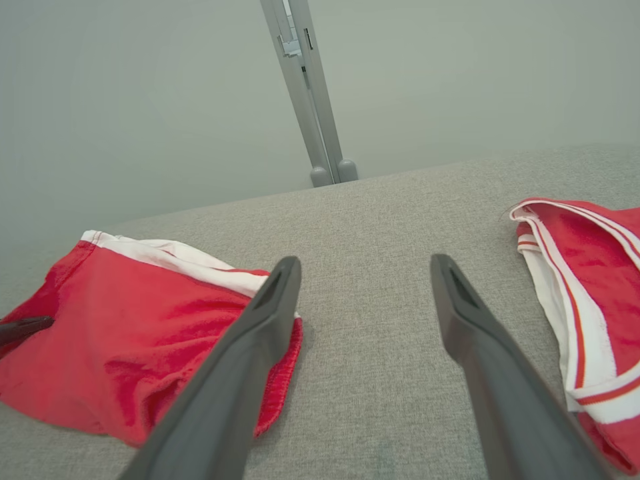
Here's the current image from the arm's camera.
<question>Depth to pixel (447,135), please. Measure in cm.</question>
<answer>66.1 centimeters.</answer>
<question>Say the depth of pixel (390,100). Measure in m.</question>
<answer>0.631 meters.</answer>
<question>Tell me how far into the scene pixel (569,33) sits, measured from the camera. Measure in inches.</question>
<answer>20.9 inches.</answer>
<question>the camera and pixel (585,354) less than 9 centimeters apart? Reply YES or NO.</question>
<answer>NO.</answer>
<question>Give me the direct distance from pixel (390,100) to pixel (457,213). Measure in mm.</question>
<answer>418 millimeters.</answer>
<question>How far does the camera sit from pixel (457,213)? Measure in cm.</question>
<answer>29.5 centimeters.</answer>
